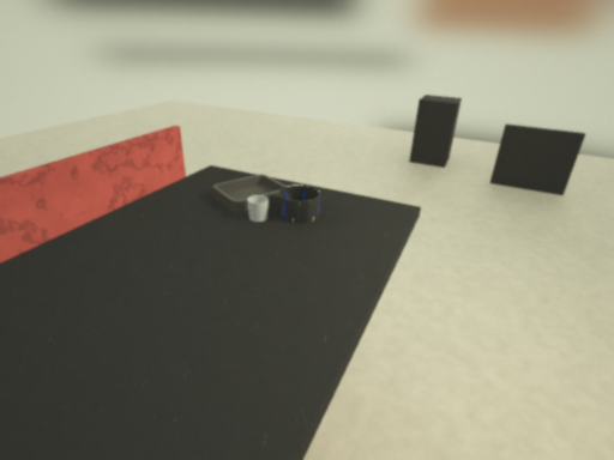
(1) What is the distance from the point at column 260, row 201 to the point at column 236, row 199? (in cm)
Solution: 10.4 centimeters
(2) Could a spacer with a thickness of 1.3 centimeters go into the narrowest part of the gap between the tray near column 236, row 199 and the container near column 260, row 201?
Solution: yes
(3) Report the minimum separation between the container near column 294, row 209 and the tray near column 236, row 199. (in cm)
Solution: 3.5 centimeters
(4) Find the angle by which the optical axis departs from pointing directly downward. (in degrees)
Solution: 62°
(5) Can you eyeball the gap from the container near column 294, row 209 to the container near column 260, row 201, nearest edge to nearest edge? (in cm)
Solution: 2.5 centimeters
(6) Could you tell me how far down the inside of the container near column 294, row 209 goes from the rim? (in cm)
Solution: 5.3 centimeters
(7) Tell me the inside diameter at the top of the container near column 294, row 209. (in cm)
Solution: 9.2 centimeters
